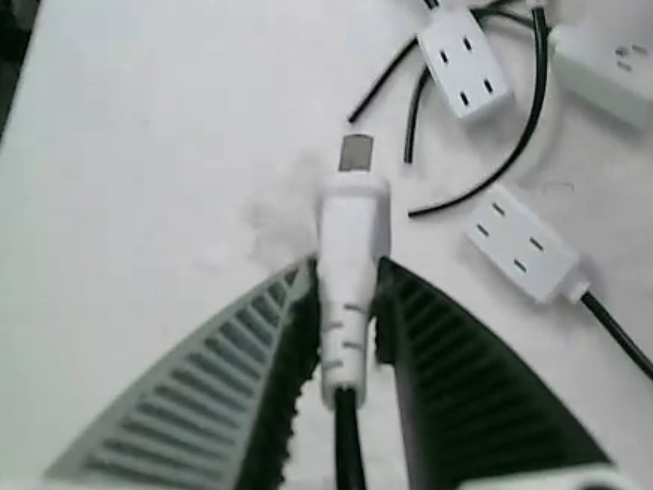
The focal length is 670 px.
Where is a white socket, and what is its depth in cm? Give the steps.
Pixel: (526, 242)
Opposite edges: (478, 205), (578, 300)
Span in pixels = sqrt((578 - 478)^2 + (300 - 205)^2) = 138 px
True span ≈ 6.0 cm
Distance from the camera = focal length * true span / span in pixels = 670 * 6.0 / 138 = 29.1 cm
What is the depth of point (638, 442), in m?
0.28
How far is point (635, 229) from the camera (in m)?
0.29
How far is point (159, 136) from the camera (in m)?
0.40
